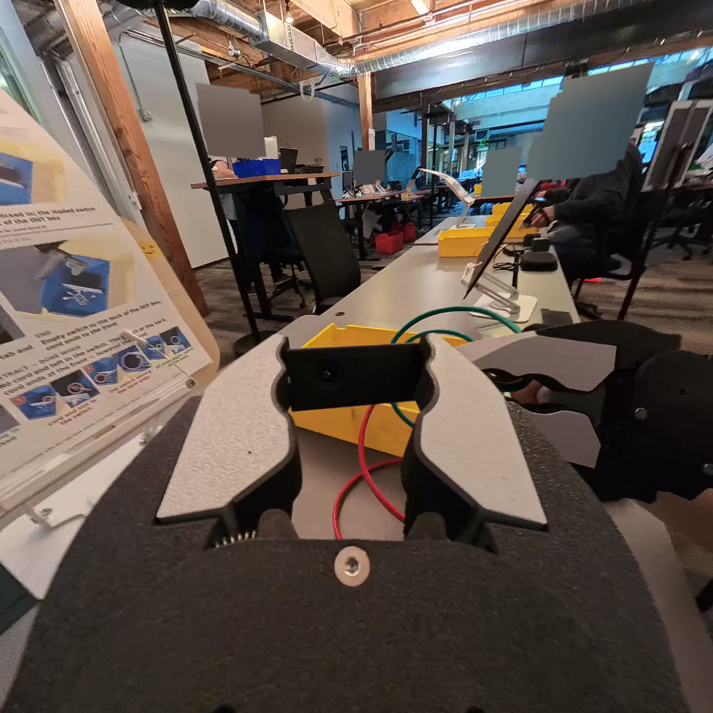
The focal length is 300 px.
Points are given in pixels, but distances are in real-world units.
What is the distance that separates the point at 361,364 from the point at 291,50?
18.658ft

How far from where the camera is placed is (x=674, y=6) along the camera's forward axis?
371.4 cm

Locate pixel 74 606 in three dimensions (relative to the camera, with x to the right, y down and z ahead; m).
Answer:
(-0.045, 0.040, 0.047)

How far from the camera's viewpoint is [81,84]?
327.3 centimetres

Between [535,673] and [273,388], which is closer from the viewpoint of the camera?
[535,673]

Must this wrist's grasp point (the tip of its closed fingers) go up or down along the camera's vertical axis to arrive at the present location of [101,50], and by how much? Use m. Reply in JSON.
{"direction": "up", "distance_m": 2.095}

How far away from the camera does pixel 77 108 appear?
326.3 centimetres

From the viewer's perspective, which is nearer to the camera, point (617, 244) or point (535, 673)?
point (535, 673)

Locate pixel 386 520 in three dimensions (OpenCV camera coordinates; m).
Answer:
(0.035, 0.194, 0.352)

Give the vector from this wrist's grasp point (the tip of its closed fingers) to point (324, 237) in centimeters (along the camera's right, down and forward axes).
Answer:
(-15.9, -59.2, 136.4)

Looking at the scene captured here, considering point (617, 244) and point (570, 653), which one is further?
point (617, 244)

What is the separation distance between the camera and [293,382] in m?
0.118

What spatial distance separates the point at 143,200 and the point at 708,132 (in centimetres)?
593.2

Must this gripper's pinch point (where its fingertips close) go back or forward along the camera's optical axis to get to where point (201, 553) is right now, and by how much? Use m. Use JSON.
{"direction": "back", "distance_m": 0.092}

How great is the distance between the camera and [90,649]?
4.3cm

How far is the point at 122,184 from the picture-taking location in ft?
11.951

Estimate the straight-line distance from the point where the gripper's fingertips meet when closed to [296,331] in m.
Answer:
0.724

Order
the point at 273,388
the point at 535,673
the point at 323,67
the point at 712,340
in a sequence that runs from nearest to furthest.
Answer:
the point at 535,673 → the point at 273,388 → the point at 712,340 → the point at 323,67

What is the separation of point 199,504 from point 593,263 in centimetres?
232.0

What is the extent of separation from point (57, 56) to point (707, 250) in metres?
7.359

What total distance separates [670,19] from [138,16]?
6132 mm

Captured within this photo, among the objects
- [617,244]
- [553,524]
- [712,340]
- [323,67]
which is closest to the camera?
[553,524]

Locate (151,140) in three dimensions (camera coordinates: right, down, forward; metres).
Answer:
(-2.805, -2.953, 4.090)

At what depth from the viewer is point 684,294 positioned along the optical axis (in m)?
2.594

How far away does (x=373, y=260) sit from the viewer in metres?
4.552

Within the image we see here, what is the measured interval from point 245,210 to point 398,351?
2.696 m

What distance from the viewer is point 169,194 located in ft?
14.396
